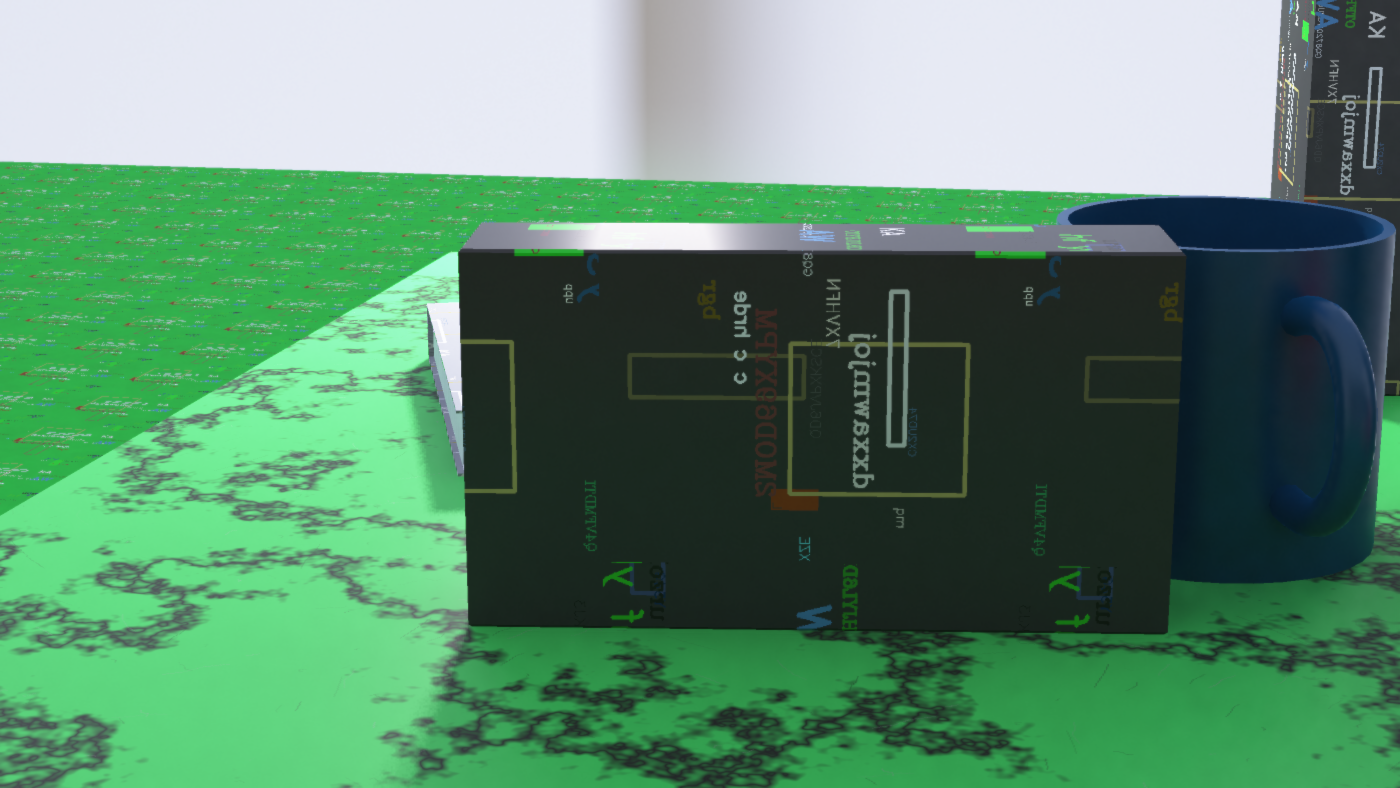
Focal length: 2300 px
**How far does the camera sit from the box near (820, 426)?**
21.8 inches

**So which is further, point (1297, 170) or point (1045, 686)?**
point (1297, 170)

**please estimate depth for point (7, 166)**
222.5 inches

